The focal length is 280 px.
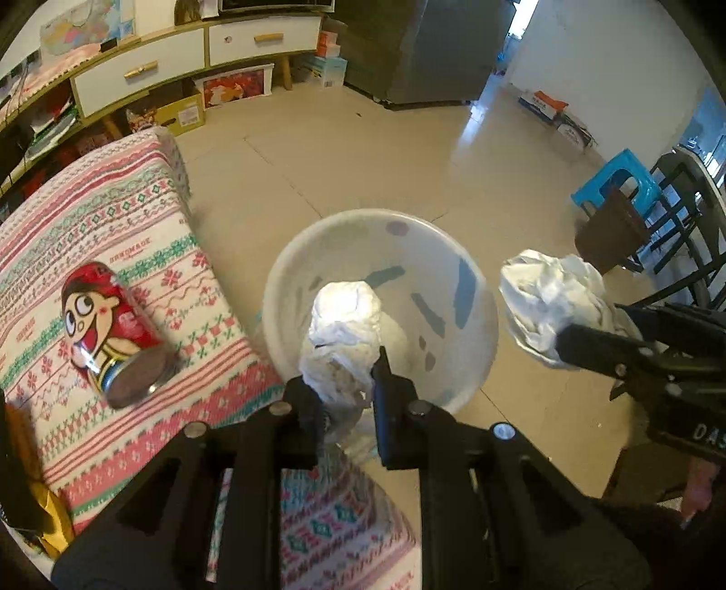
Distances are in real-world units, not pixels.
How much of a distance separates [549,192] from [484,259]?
753mm

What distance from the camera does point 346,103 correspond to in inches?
39.44

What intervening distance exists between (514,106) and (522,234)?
190.1cm

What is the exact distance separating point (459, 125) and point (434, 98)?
0.190m

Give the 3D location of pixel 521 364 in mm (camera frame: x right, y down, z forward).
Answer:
(392, 183, 540)

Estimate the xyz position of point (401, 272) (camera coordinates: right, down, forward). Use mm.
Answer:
(56, -14, 306)

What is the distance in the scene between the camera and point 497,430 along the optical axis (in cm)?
6.3

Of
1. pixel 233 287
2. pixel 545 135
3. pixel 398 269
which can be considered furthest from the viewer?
pixel 545 135

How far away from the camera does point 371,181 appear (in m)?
0.743

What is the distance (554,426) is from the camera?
471 mm

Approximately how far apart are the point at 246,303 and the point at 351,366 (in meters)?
0.452

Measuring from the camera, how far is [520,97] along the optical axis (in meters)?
1.884

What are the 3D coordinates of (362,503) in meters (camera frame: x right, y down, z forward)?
(0.006, 0.126, 0.125)

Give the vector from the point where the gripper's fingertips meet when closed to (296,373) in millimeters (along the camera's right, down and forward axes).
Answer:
(-35, 22, 41)

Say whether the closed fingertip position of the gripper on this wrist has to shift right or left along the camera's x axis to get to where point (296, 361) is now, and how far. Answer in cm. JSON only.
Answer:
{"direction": "left", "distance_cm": 3.8}

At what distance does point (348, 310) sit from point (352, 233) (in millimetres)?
145

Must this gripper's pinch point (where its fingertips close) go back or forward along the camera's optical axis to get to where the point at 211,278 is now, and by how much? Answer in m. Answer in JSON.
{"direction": "forward", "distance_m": 0.050}

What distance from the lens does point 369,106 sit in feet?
3.351

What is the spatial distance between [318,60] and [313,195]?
2.752ft

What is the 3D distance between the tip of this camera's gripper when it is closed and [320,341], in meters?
0.030

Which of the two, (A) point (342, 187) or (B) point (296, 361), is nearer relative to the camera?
(B) point (296, 361)

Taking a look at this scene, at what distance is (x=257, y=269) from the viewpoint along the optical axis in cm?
54.4

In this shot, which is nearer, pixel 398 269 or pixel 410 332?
pixel 398 269

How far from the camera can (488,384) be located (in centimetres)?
50.3

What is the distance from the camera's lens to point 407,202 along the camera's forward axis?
72.6cm

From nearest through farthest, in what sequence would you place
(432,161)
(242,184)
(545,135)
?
(242,184) → (432,161) → (545,135)
